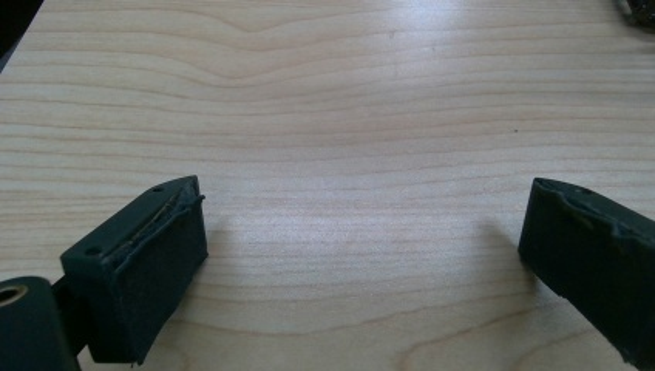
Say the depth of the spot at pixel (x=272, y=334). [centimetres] 9.4 cm
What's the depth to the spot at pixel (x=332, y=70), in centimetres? 13.3 cm
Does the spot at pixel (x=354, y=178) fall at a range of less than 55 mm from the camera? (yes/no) no
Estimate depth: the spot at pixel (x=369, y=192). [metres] 0.113 m
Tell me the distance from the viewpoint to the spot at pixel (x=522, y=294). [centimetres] 9.9 cm
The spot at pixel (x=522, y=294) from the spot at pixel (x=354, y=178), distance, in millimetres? 62 mm
